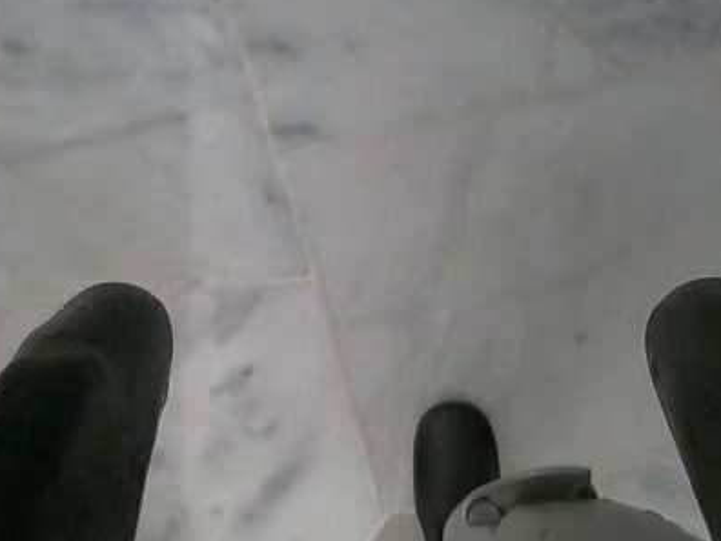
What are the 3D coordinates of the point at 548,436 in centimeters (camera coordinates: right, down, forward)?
(16.5, 14.5, 64.0)

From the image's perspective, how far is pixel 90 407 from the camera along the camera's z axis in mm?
73

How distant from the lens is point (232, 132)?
25.10 inches

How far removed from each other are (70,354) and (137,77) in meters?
0.608

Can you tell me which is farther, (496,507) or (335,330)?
(335,330)

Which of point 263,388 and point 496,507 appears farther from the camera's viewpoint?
point 263,388

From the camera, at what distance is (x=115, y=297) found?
9.6cm

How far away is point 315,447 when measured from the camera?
644 mm

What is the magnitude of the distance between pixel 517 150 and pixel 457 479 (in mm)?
278

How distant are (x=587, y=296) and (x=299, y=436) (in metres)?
0.277

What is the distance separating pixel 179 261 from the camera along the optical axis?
2.100 ft

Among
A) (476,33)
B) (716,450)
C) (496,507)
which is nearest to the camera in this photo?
(716,450)

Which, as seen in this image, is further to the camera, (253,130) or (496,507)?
(253,130)

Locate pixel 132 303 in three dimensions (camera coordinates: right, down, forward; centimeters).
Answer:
(-2.9, 0.4, 9.6)

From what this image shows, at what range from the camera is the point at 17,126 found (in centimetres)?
64.2

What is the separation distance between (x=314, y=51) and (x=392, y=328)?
0.808ft

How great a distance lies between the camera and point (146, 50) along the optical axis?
2.093 feet

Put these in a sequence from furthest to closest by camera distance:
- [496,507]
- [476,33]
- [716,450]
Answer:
[476,33], [496,507], [716,450]

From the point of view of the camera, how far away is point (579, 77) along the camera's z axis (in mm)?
626

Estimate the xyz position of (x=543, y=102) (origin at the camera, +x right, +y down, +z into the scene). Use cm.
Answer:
(15.6, -14.2, 62.8)

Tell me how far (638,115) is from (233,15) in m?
0.354

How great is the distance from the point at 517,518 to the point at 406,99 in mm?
420

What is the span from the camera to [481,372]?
0.642 m
